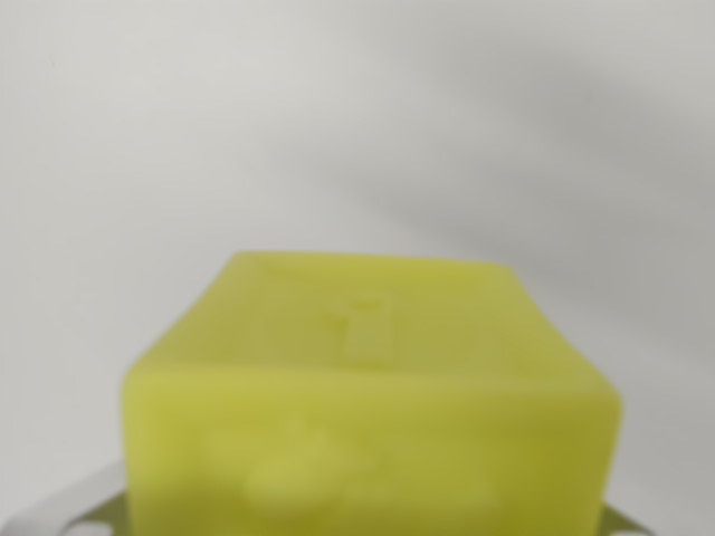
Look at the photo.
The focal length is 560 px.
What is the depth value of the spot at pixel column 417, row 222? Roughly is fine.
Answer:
36 cm
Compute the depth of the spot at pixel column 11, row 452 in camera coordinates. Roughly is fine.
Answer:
41 cm
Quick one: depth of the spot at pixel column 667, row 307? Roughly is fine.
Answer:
37 cm
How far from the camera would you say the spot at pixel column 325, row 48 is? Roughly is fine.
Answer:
33 cm
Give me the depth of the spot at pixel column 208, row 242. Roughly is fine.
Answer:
37 cm
